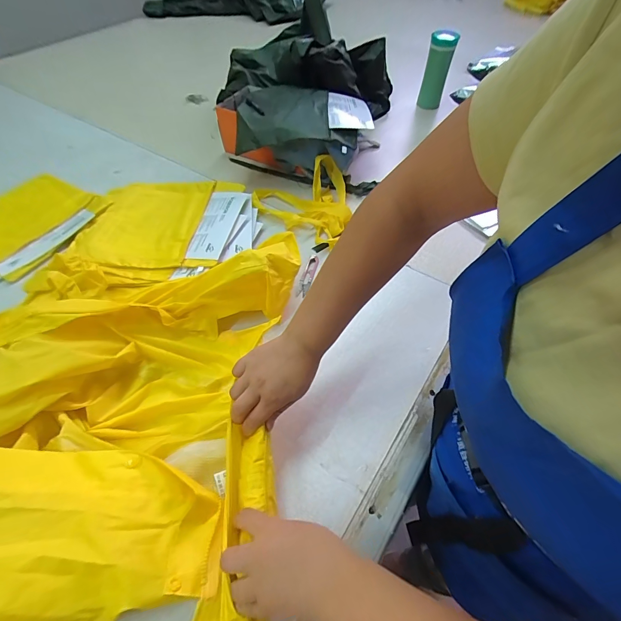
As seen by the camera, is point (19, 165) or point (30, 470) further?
point (19, 165)

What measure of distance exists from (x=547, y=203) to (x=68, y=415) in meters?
0.581

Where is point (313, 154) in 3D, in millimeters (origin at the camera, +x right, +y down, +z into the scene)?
(8, -375, 811)

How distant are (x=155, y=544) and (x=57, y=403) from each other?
238mm

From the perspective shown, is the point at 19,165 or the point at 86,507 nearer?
the point at 86,507

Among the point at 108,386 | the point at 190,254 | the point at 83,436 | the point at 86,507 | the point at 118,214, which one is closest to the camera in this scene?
the point at 86,507

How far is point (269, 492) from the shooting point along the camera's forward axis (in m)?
0.384

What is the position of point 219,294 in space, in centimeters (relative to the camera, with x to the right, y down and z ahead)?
(-14.6, -2.5, 54.2)

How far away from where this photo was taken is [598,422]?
163mm

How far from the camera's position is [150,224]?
29.48 inches

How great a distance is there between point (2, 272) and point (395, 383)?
2.557 ft

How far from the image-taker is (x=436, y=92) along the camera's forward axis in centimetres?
116.6

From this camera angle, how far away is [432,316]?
0.620 metres

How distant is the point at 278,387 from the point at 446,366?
0.943 ft

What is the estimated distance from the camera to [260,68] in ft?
3.405

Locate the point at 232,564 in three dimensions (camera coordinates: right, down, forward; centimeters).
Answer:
(-7.3, 24.0, 31.9)

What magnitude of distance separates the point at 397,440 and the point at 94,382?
0.456m

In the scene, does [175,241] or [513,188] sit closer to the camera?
[513,188]

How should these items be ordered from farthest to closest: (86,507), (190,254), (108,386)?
(190,254) > (108,386) > (86,507)

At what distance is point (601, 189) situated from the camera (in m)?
0.167

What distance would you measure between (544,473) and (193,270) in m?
0.600

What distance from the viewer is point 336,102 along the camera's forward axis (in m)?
0.921

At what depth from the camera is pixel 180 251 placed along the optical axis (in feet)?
2.255
